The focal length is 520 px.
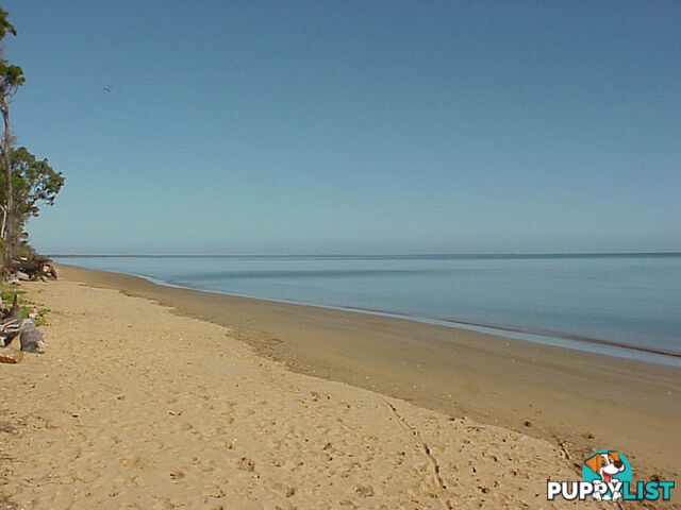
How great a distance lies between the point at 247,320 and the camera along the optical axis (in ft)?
62.9

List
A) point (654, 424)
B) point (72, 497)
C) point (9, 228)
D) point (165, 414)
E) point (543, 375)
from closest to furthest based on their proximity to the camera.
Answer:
1. point (72, 497)
2. point (165, 414)
3. point (654, 424)
4. point (543, 375)
5. point (9, 228)

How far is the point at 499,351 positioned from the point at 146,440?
10941 millimetres

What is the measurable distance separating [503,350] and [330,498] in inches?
428

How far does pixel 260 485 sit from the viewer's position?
17.6 ft

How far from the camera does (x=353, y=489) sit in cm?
542

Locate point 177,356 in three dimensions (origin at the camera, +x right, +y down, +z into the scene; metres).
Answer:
(-3.44, 2.14, 11.00)

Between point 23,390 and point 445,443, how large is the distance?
235 inches

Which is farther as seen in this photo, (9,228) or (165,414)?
(9,228)

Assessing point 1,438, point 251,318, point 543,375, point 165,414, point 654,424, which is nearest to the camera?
point 1,438

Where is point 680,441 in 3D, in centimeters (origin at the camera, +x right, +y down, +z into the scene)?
(508, 279, 779)

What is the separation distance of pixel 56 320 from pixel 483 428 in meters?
11.7

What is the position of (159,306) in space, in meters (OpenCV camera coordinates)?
(-7.64, 2.17, 21.97)

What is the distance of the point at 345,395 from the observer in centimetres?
896

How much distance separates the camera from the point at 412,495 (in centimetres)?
537

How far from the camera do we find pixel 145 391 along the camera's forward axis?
8.17 meters

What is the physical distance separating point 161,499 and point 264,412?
2.75m

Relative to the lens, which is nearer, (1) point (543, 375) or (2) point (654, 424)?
(2) point (654, 424)

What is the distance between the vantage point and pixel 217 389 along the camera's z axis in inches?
340

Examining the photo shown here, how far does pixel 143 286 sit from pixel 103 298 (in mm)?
15426

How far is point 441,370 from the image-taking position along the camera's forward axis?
12.0 metres

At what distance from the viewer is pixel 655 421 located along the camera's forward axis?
28.7 ft

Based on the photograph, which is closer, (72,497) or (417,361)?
(72,497)
